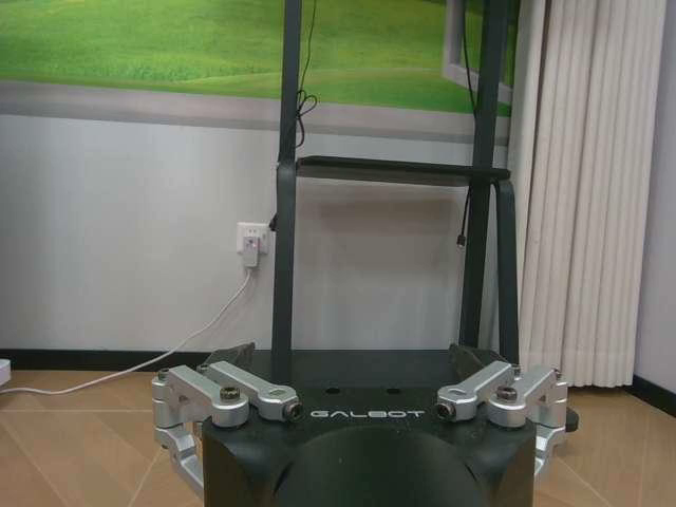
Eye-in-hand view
camera to the spot at pixel column 209, row 160 distance pls
A: 24.5 in
B: 44.0 in
C: 13.6 in
D: 79.2 in
B
camera to the spot at pixel column 40, row 476 longer than camera to the spot at pixel column 162, row 246?
A: No
B: Yes
A
Tell me the distance from the camera to the spot at pixel column 644, row 78.
A: 167.9 in
B: 41.7 in
C: 83.7 in
B
Estimate how far from the lens the spot at pixel column 616, row 345 is.
A: 80.7 in
B: 44.4 in
C: 24.5 in
D: 13.5 in
B
80 in — is the spot at pixel column 405, row 203 closer than that to the camera?
A: No
B: Yes
B
Where along the depth axis is the spot at pixel column 602, row 203, counting from the camera?
A: 42.7 in
B: 12.9 in
C: 23.5 in
A
What's the length of the vector from the spot at pixel column 40, row 476 to the spot at pixel column 616, row 345?
A: 53.7 in
B: 37.5 in
A
